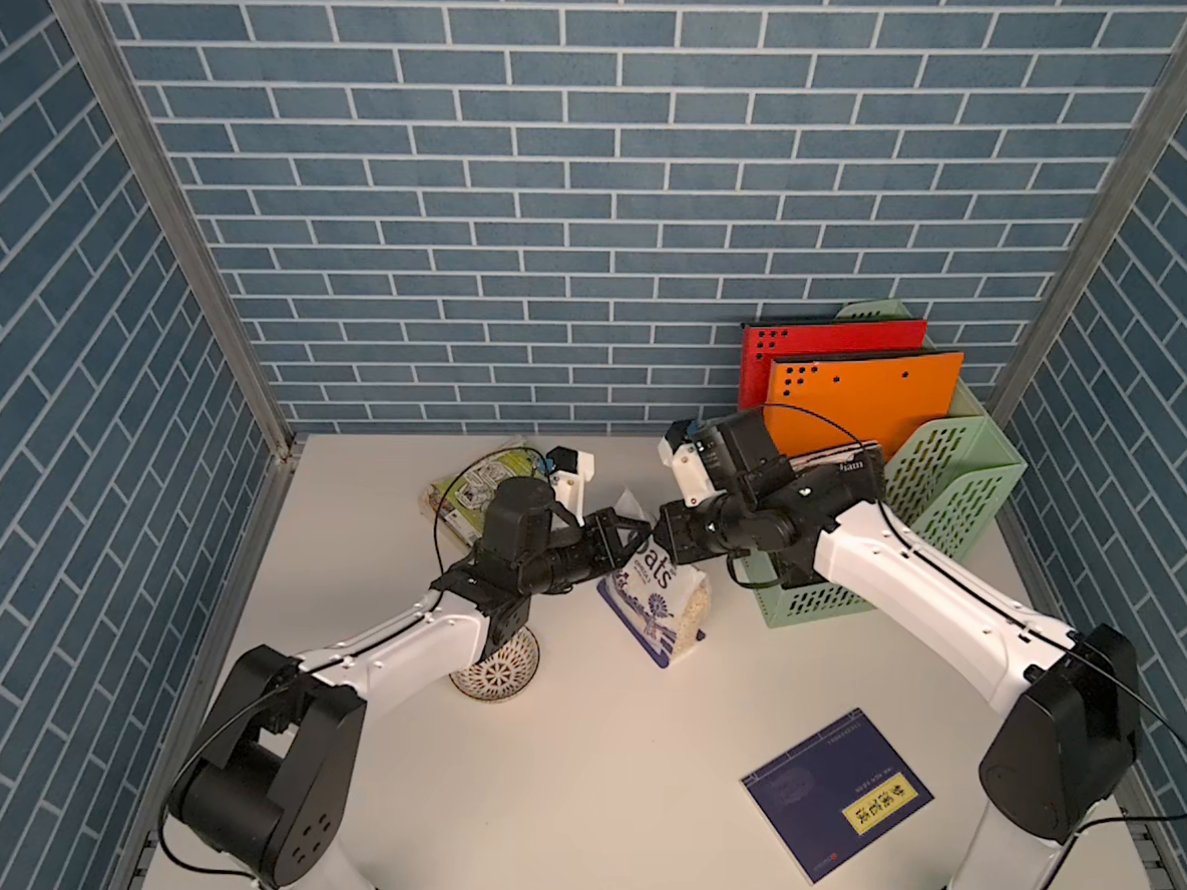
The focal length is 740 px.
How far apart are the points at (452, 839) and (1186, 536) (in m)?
0.906
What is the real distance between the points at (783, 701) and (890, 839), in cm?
22.1
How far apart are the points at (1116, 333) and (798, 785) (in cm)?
71.2
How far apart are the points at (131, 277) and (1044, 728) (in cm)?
102.4
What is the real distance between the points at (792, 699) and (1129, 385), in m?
0.588
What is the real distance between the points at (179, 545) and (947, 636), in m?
0.933
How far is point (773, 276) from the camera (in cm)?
103.4
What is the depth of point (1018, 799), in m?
0.506
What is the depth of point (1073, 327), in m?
1.053
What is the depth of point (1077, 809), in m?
0.484
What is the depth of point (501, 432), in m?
1.260
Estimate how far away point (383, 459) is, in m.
1.204
